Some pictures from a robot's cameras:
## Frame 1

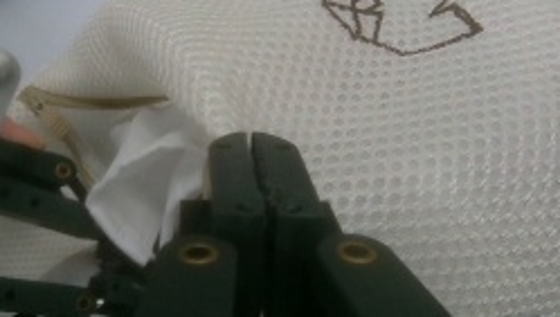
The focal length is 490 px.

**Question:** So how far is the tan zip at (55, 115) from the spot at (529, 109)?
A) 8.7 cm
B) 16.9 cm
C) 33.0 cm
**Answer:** B

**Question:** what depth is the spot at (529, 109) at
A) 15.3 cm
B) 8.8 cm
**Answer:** A

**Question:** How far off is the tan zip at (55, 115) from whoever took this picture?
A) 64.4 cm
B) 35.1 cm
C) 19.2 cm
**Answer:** C

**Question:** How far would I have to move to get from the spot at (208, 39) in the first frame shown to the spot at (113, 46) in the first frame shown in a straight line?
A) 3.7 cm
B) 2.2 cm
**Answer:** A

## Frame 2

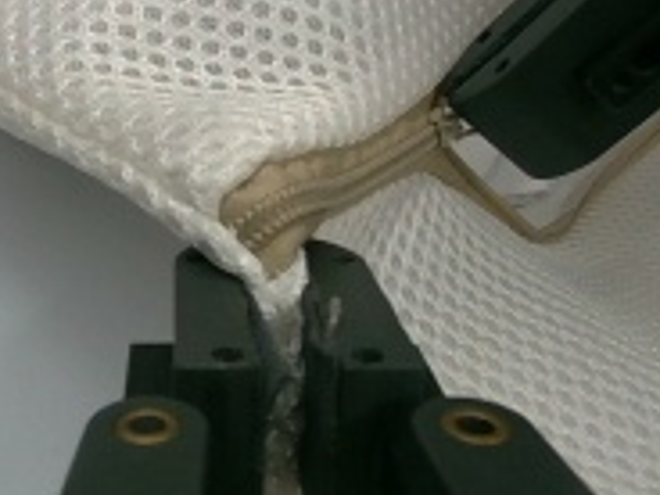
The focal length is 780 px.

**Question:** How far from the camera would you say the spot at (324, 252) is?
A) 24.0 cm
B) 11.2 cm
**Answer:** B

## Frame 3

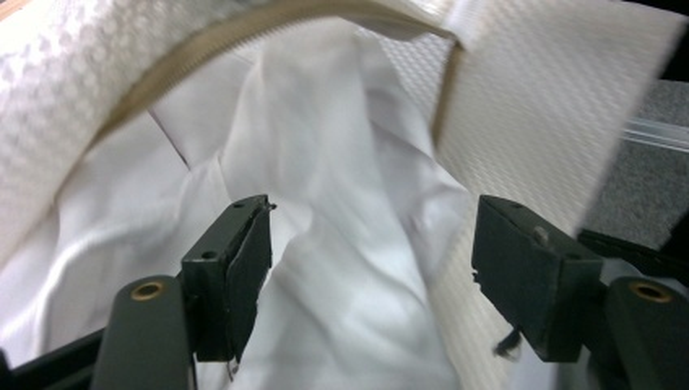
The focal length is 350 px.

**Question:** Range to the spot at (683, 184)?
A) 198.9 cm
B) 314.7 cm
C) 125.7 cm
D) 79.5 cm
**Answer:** D

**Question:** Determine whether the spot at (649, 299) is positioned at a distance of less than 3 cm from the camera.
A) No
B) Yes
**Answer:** A

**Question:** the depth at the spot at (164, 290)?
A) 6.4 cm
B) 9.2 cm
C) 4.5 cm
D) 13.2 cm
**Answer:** A

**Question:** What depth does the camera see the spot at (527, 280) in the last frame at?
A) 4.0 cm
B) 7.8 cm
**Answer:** B

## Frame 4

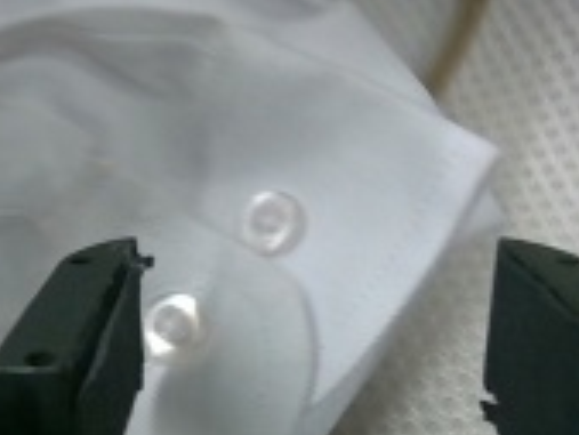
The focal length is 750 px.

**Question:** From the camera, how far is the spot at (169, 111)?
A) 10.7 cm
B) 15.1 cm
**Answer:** B

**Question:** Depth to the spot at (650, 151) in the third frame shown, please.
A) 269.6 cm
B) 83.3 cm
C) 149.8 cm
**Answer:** B

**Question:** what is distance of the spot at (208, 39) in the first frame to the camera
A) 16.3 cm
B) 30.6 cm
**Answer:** A

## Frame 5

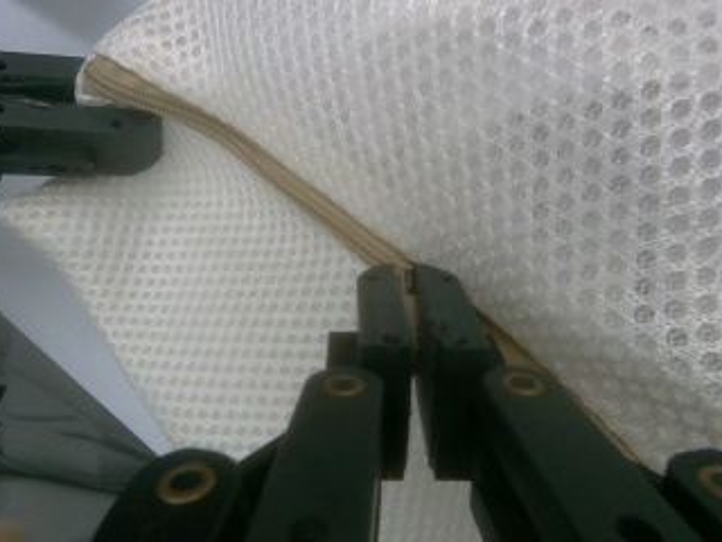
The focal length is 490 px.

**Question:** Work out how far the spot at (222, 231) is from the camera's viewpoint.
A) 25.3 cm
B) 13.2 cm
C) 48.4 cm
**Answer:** B

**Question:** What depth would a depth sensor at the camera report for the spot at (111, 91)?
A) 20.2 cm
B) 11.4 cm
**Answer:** B

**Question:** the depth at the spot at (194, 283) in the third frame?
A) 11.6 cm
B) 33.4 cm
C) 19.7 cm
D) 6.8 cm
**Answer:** D

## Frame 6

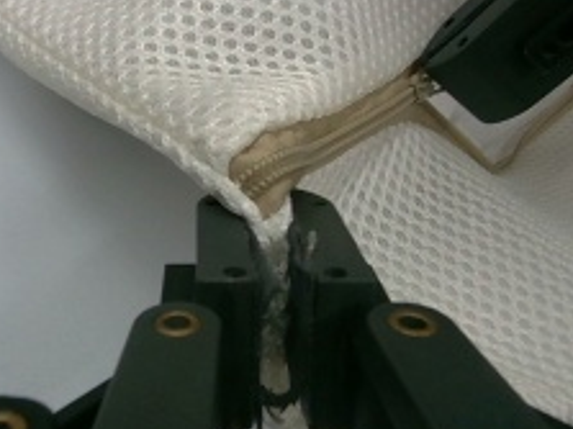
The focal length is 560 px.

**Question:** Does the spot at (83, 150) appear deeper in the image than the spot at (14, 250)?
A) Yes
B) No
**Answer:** A

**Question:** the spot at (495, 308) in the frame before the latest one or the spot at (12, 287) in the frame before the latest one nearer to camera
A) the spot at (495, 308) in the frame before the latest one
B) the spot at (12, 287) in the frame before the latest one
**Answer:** A

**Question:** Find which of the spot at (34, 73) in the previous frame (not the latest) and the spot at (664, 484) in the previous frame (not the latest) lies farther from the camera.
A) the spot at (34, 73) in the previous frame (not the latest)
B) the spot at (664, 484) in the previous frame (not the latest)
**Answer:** A

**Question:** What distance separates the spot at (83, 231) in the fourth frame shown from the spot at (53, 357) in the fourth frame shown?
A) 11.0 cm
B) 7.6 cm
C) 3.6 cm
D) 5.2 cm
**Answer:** B

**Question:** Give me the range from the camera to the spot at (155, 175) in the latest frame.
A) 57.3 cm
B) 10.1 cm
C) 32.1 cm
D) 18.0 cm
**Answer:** D

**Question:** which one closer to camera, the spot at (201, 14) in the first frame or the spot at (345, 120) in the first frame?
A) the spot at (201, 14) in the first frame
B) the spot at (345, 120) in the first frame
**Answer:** B

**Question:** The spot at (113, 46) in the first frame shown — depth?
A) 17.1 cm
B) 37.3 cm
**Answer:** A

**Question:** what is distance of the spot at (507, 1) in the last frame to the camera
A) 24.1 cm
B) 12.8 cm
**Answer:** B

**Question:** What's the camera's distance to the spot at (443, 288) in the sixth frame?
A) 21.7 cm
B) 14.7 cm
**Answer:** B

